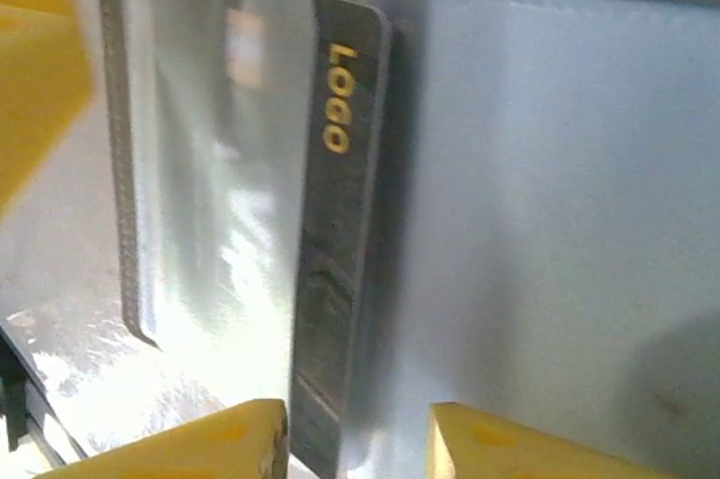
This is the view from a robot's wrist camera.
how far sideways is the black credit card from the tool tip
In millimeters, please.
left 2 millimeters
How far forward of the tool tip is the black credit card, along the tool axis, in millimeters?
21 millimeters
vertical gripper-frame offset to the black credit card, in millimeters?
up 21 millimeters
